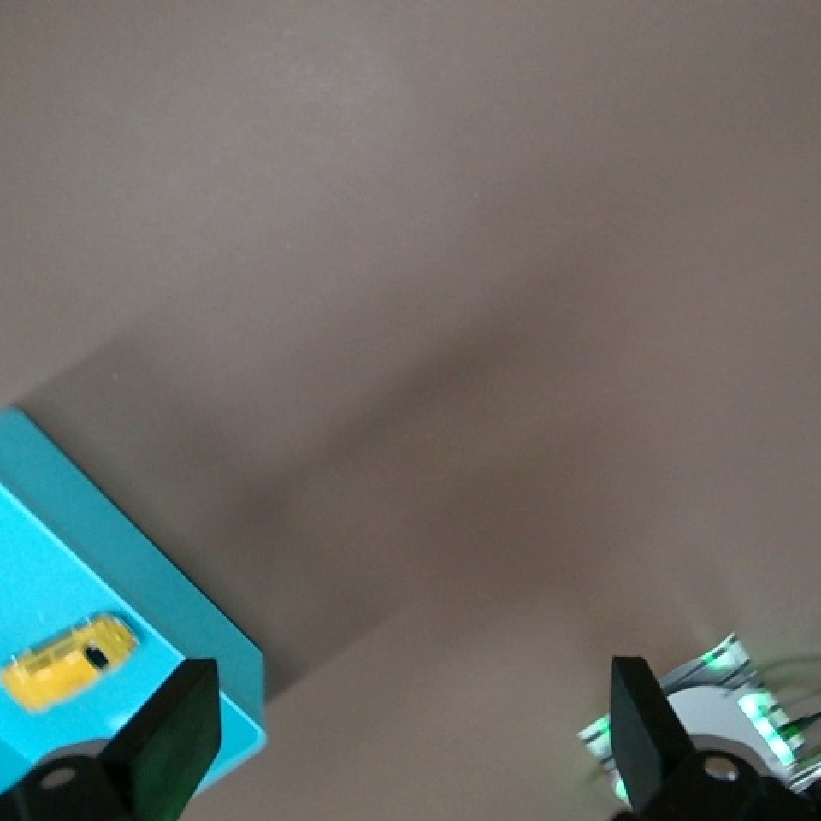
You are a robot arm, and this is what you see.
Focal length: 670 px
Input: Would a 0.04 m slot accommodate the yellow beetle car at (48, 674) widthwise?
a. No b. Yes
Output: a. No
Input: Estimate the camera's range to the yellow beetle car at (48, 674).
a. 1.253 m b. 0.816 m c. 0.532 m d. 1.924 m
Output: c. 0.532 m
